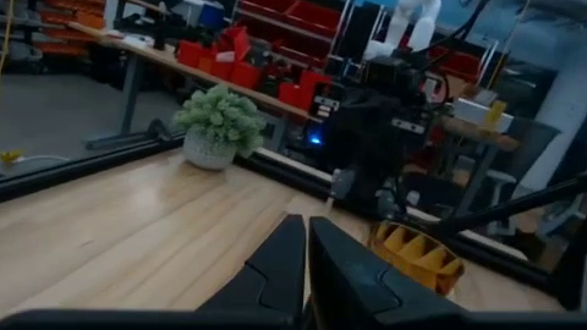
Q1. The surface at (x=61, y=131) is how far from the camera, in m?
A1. 3.061 meters, roughly.

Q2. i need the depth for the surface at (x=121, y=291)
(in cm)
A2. I'd say 35.4 centimeters.

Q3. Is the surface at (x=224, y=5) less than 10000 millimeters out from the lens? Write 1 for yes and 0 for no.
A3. 1

